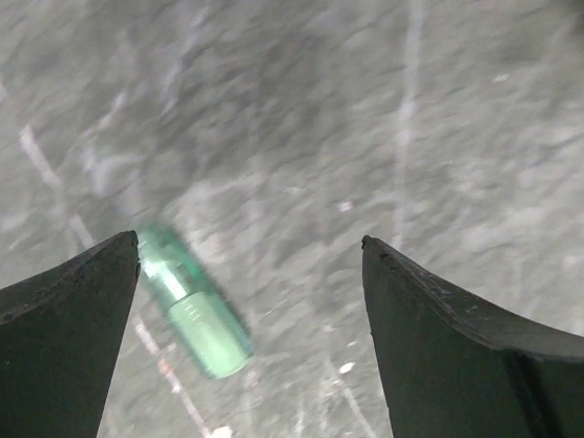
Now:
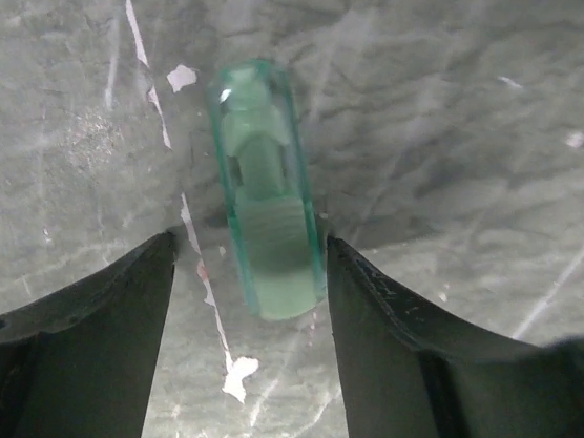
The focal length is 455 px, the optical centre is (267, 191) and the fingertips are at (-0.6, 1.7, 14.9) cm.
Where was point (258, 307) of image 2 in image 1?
[210, 371]
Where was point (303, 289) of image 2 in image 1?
[232, 345]
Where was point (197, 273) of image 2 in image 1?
[162, 370]
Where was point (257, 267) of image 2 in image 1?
[193, 344]
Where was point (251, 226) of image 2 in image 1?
[179, 319]
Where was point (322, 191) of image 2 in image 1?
[218, 285]
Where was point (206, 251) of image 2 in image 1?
[162, 351]
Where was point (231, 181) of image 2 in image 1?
[160, 296]
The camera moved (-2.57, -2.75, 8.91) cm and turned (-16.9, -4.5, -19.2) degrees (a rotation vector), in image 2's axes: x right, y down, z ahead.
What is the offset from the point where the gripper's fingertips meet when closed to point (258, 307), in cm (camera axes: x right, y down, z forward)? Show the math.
In image 1: (210, 371)
Lens distortion: small
Corrected for the turn = (210, 371) rotated by (16.9, 4.5, 19.2) degrees = (217, 209)
Disparity in y = 209 − 307 = -98 px
Pixels from centre = 209 − 191 = 18 px
Depth = (focal length × move down − pixels from centre × move ahead) ÷ disparity = (455 × (-2.75) − 18 × 8.91) ÷ (-98) = (-1251.25 − 160.38) ÷ (-98) = -1411.63 ÷ (-98) = 14.4 cm
Right of the camera = (x − centre x) × depth ÷ focal length = (258 − 267) × 14.4 ÷ 455 = -0.3 cm
Down from the camera = (y − centre y) × depth ÷ focal length = (307 − 191) × 14.4 ÷ 455 = 3.7 cm
Offset = (right, down, depth) − fingertips = (-0.3, 3.7, 14.4) − (-0.6, 1.7, 14.9) = (0.3, 2.0, -0.5) cm
Between the fingers? yes
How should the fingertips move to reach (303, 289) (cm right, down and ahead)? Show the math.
In image 1: (232, 345)
Lens distortion: small
Corrected for the turn = (232, 345) rotated by (16.9, 4.5, 19.2) degrees = (244, 194)
Disparity in y = 194 − 289 = -95 px
Pixels from centre = 194 − 191 = 3 px
Depth = (focal length × move down − pixels from centre × move ahead) ÷ disparity = (455 × (-2.75) − 3 × 8.91) ÷ (-95) = (-1251.25 − 26.73) ÷ (-95) = -1277.98 ÷ (-95) = 13.5 cm
Right of the camera = (x − centre x) × depth ÷ focal length = (303 − 267) × 13.5 ÷ 455 = 1.1 cm
Down from the camera = (y − centre y) × depth ÷ focal length = (289 − 191) × 13.5 ÷ 455 = 2.9 cm
Offset = (right, down, depth) − fingertips = (1.1, 2.9, 13.5) − (-0.6, 1.7, 14.9) = (1.7, 1.2, -1.4) cm
Between the fingers? yes
